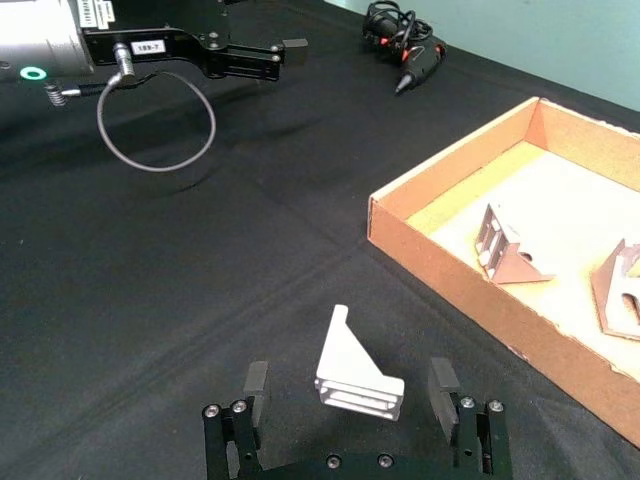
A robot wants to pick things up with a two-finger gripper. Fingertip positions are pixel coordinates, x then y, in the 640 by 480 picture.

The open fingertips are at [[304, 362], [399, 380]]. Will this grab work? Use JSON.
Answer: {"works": true}

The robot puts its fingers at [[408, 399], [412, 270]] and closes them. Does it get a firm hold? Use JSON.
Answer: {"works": false, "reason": "finger_hits_object"}

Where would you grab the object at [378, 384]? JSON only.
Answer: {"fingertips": [[309, 336], [421, 418]]}

